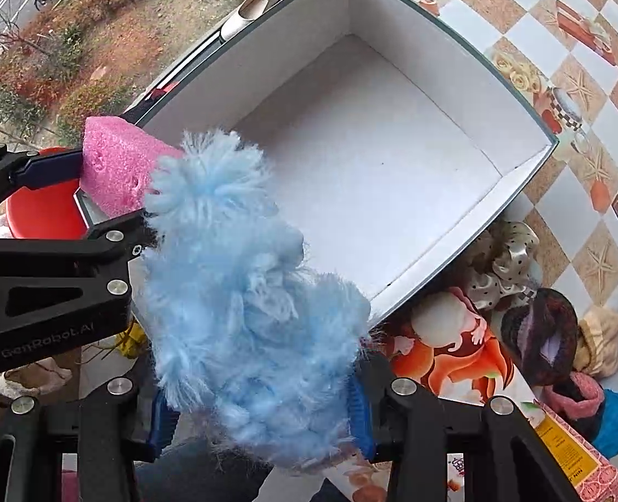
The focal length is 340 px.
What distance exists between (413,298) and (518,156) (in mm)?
136

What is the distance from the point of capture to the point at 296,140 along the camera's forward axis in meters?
0.286

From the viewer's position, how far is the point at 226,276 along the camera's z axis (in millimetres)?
71

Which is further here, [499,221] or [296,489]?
[296,489]

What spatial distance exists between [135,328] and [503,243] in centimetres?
85.0

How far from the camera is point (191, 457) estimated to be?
0.315 meters

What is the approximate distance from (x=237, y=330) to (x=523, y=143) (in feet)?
0.758

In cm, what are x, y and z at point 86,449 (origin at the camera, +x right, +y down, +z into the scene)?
(-4.3, 4.2, 4.9)

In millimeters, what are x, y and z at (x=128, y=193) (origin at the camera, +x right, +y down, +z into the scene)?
(-83, -27, 140)

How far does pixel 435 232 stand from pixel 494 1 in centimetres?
27.6

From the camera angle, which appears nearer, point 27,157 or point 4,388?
point 27,157

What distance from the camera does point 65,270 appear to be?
9.9 centimetres

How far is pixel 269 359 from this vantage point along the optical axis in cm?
7.4

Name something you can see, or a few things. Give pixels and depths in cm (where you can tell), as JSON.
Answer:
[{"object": "checkered table", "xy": [588, 41]}, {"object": "printed box", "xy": [478, 370], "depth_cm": 19.8}]

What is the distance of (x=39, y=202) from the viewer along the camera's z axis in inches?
16.48

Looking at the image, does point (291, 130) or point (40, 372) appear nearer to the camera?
point (291, 130)

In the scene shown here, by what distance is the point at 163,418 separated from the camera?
0.071 meters

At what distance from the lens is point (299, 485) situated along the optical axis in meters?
0.849
